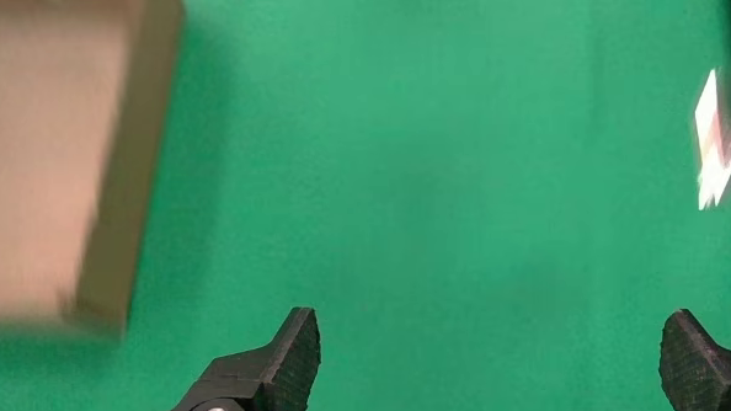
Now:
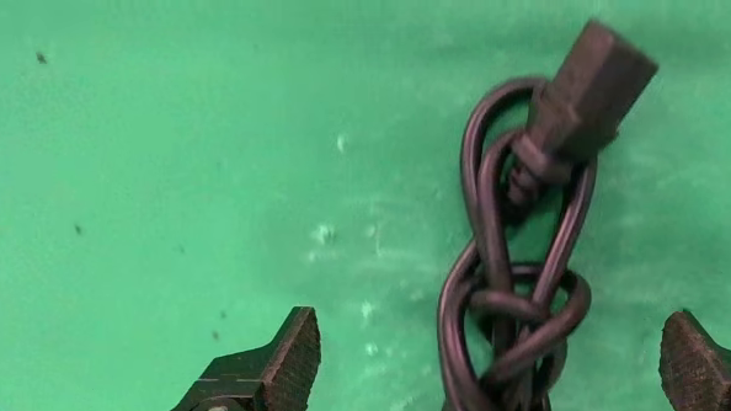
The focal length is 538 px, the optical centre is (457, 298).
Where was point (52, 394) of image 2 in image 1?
out of view
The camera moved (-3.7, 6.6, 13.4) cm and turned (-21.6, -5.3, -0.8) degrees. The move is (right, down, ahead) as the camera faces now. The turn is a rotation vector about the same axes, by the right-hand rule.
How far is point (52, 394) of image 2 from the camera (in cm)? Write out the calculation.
Same point in image 1: out of view, so can't triangulate
Depth by eye ~ 21.0 cm
